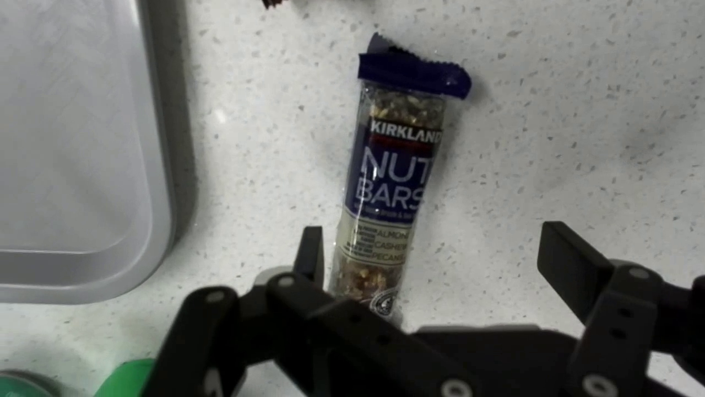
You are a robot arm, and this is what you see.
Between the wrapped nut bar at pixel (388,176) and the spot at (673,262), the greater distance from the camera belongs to the spot at (673,262).
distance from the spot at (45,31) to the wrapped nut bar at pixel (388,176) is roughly 0.147 m
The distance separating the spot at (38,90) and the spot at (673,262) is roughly 0.321 m.
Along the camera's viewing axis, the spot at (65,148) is 0.178 m out.
